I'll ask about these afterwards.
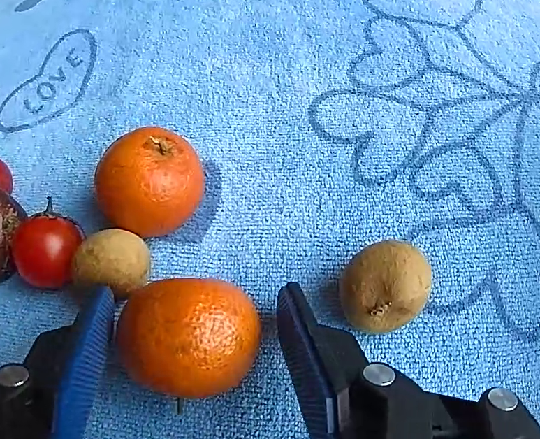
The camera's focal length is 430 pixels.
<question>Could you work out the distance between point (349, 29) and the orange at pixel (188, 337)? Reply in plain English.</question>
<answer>The estimated distance from the orange at pixel (188, 337) to point (349, 29) is 17.0 centimeters.</answer>
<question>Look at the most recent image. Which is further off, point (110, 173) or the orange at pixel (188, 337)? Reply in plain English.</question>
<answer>Of the two, point (110, 173) and the orange at pixel (188, 337), the farther is point (110, 173).</answer>
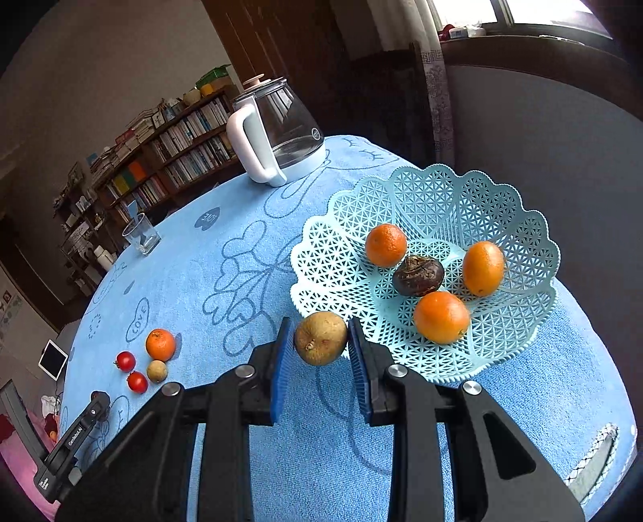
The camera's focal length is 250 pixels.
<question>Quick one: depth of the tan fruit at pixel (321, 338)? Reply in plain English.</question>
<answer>Relative to the camera, the tan fruit at pixel (321, 338) sits at a depth of 11.2 centimeters.</answer>
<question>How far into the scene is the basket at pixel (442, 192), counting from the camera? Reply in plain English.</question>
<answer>In this image, the depth of the basket at pixel (442, 192) is roughly 22.6 centimeters.</answer>
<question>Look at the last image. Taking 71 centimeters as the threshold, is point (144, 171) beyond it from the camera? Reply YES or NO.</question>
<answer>YES</answer>
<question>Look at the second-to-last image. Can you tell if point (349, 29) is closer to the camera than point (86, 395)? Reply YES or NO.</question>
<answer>NO</answer>
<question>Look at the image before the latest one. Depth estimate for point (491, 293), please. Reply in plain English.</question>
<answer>The camera depth at point (491, 293) is 12.7 centimeters.</answer>
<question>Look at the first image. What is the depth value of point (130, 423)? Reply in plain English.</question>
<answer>Relative to the camera, point (130, 423) sits at a depth of 11.8 centimeters.</answer>
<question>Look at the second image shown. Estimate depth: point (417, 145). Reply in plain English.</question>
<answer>The distance between the camera and point (417, 145) comes out to 98.8 centimeters.</answer>
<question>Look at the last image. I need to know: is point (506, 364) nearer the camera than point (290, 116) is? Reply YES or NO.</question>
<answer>YES</answer>
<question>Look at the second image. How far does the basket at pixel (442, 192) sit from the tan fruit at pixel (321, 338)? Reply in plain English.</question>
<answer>From the tan fruit at pixel (321, 338) to the basket at pixel (442, 192) it is 20.2 centimeters.</answer>
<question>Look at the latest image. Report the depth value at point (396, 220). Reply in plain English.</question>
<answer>Point (396, 220) lies at roughly 24.9 centimeters from the camera.</answer>
